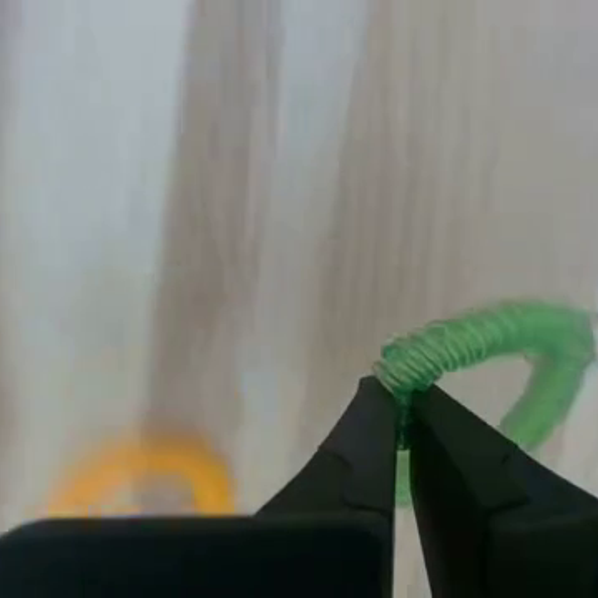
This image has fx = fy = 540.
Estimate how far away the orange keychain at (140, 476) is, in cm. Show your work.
Real size ≈ 4.5 cm
Edges: (68, 477), (227, 475)
Size in pixels = √((227 - 68)² + (477 - 475)²) = 159 px
Depth = focal length · real size / size in pixels = 540 · 4.5 / 159 = 15.3 cm
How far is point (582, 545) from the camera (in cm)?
3.9
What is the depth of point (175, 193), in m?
0.15
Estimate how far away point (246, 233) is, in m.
0.15
